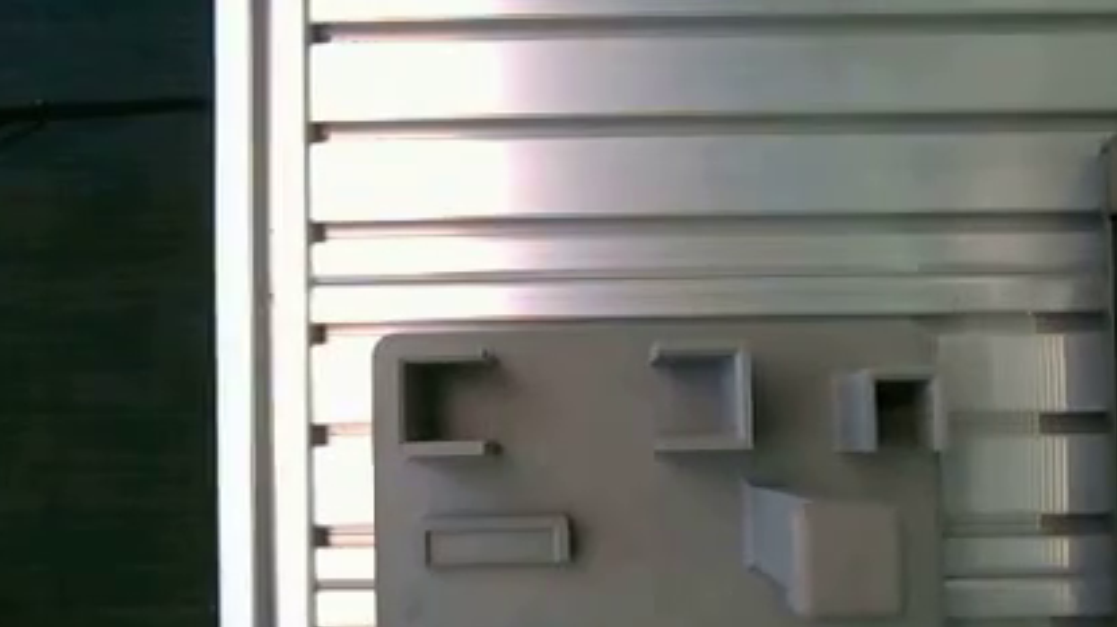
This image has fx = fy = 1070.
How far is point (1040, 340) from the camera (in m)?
0.417
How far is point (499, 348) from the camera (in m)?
0.413
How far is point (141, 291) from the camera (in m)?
1.254
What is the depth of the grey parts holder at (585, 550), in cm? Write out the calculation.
Physical size ≈ 21.6 cm
Edges: (379, 600), (941, 586)
Size in pixels = √((941 - 379)² + (600 - 586)²) = 562 px
Depth = focal length · physical size / size in pixels = 1070 · 21.6 / 562 = 41.1 cm
